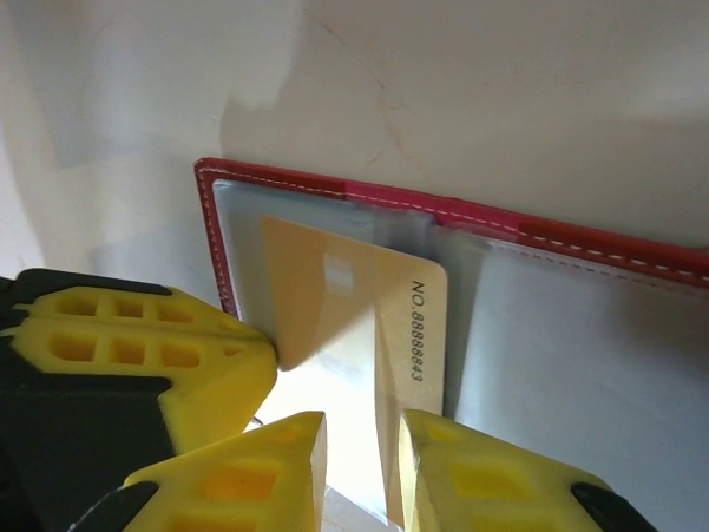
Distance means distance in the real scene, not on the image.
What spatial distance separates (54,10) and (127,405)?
0.535 feet

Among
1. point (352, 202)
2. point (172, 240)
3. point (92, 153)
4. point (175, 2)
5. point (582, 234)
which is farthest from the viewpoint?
point (92, 153)

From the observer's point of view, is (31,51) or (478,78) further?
(31,51)

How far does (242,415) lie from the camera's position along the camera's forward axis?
0.420ft

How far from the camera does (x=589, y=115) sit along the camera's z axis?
0.226 feet

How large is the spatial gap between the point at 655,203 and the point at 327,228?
6.3 centimetres

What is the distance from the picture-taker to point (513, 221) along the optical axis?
0.268 feet

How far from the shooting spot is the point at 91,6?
0.515ft

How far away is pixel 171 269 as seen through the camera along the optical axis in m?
0.195

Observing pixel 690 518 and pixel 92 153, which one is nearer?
pixel 690 518

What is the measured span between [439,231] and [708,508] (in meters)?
0.063

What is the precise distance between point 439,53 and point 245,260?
0.249 feet

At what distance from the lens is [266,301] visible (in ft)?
0.433

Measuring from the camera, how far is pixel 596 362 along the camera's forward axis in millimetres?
79

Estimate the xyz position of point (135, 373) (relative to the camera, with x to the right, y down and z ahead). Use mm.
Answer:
(-51, 25, 107)

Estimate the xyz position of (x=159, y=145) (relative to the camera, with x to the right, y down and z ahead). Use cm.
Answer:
(-6.8, -4.2, 16.1)

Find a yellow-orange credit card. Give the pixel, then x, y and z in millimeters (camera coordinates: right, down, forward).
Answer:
(372,315), at (4, 11, 105)

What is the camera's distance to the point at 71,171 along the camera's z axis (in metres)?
0.234
